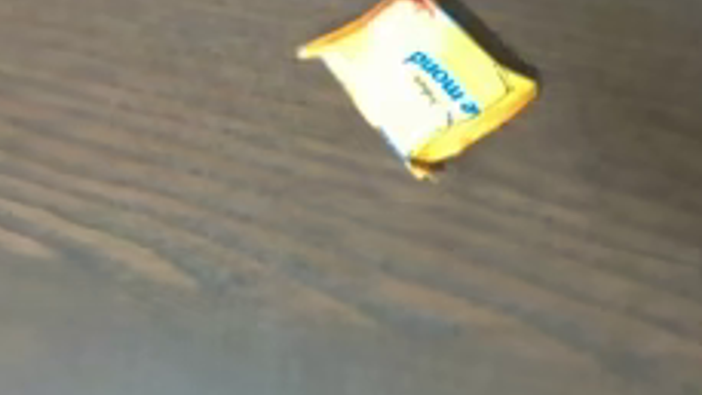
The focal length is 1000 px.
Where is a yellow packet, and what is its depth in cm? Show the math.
Position in the image: (433, 90)
Endpoints: (364, 16), (482, 137)
Size in pixels = sqrt((482 - 364)^2 + (137 - 16)^2) = 169 px
Real size: about 6.6 cm
Distance from the camera = focal length * real size / size in pixels = 1000 * 6.6 / 169 = 39.1 cm
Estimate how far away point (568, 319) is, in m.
0.38
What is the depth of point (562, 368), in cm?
38.1
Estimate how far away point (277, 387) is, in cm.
39.1
